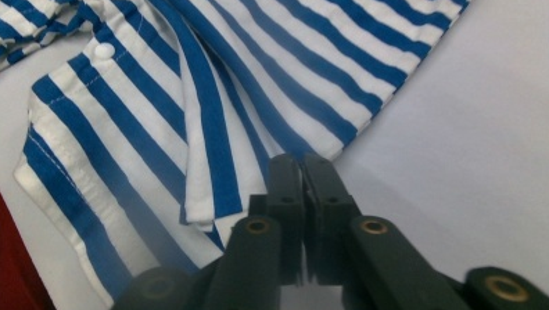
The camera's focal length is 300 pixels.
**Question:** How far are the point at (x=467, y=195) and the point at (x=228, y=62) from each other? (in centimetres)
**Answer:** 14.5 cm.

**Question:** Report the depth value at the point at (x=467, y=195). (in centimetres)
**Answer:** 14.7 cm.

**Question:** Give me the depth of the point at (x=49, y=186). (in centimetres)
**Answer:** 17.6 cm.

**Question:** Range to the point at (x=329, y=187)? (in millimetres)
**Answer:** 83 mm.

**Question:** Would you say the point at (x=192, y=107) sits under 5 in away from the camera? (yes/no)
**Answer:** No.

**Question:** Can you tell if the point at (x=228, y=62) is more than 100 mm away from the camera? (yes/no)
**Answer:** Yes.

